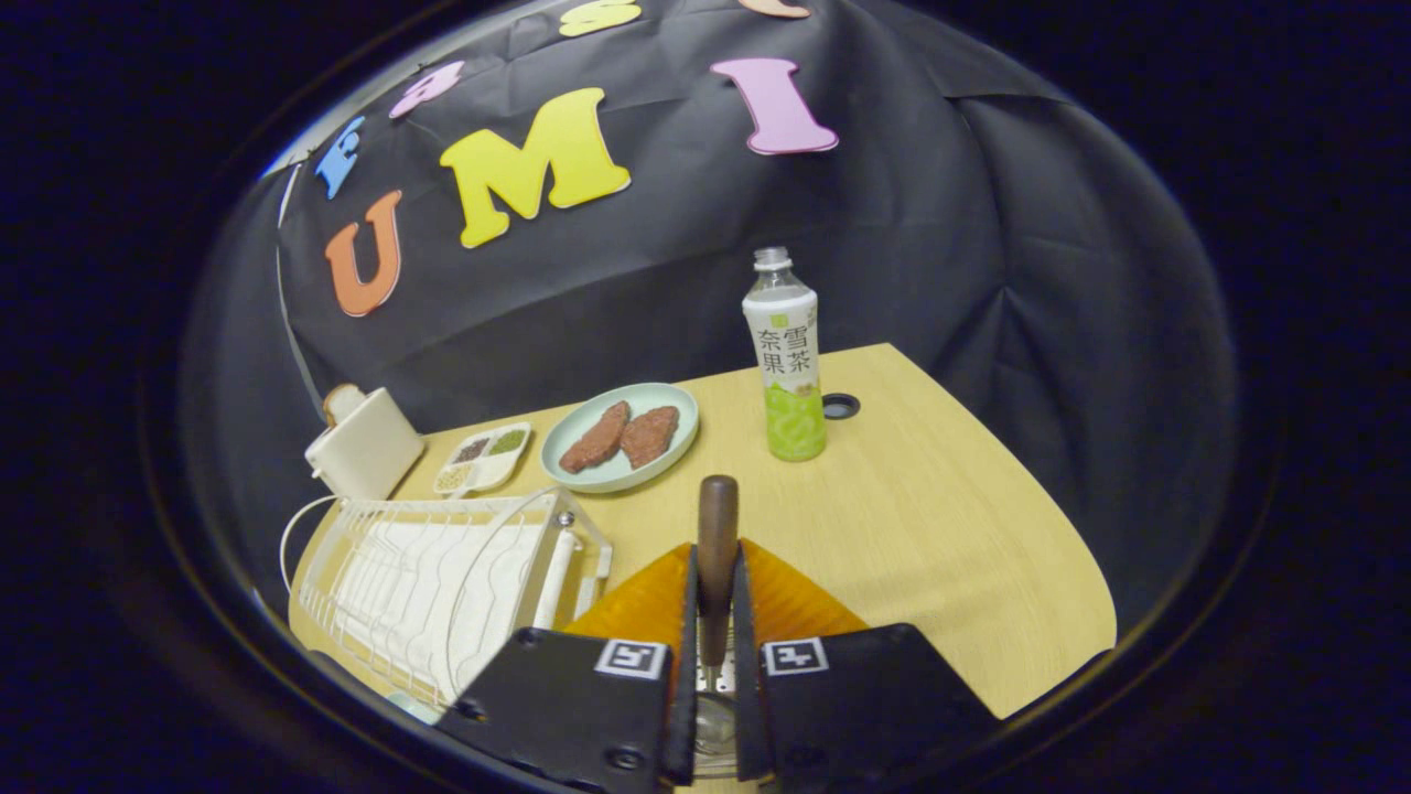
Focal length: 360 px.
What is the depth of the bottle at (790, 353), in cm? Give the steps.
True size ≈ 4.8 cm
Endpoints: (756, 356), (818, 352)
Size in pixels = √((818 − 756)² + (356 − 352)²) = 62 px
Depth = focal length × true size / size in pixels = 360 × 4.8 / 62 = 27.9 cm
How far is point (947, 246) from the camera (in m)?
0.493
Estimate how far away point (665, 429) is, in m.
0.386
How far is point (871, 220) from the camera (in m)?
0.483
